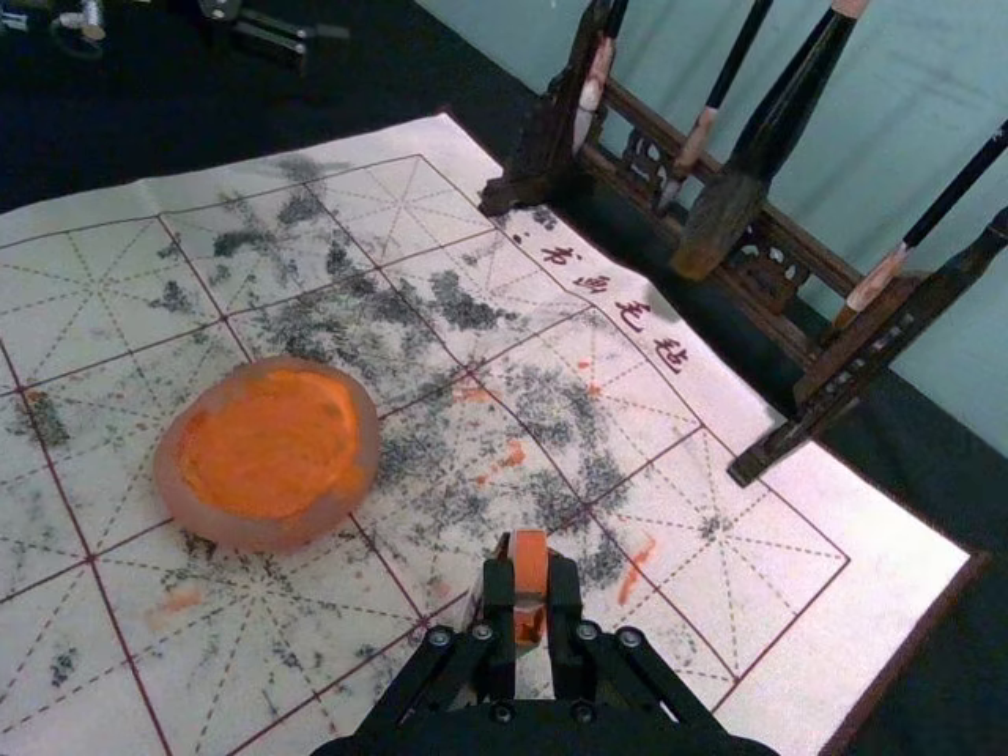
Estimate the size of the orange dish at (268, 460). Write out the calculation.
Actual size ≈ 10.1 cm
Opposite edges: (180, 524), (363, 391)
Size in the image = √((363 − 180)² + (524 − 391)²) = 226 px
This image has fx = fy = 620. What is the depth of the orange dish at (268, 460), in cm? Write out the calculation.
Depth = focal length × actual size ÷ size in the image = 620 × 10.1 ÷ 226 = 27.7 cm
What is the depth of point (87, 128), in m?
0.424
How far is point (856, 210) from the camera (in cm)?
40.8
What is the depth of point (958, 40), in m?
0.338
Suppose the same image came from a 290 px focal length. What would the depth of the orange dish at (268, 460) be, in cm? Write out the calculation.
Depth = focal length × actual size ÷ size in the image = 290 × 10.1 ÷ 226 = 13.0 cm
